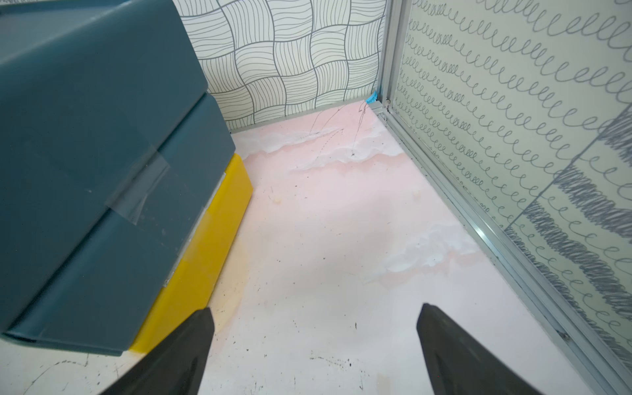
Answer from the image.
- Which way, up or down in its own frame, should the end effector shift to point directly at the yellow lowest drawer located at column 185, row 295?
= down
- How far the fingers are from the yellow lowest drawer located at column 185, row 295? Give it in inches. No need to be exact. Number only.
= 7
